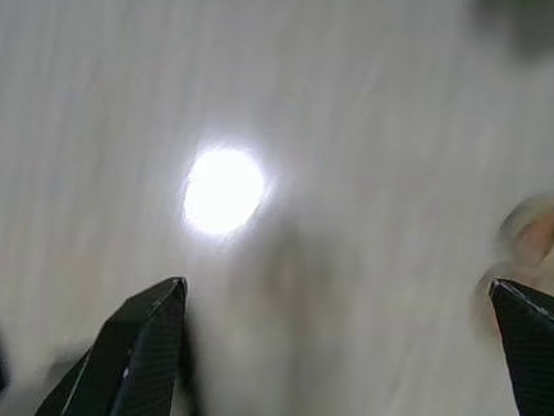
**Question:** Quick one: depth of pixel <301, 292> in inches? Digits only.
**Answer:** 25.3

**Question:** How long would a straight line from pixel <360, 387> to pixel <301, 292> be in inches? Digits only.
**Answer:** 5.5

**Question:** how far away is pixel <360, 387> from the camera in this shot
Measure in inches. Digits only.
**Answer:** 25.2

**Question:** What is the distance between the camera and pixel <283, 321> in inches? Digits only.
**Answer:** 25.3

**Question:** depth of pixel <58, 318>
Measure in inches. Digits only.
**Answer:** 24.9

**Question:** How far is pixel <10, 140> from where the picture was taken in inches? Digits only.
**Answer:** 25.0

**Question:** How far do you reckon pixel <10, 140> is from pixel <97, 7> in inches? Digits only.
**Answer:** 7.5

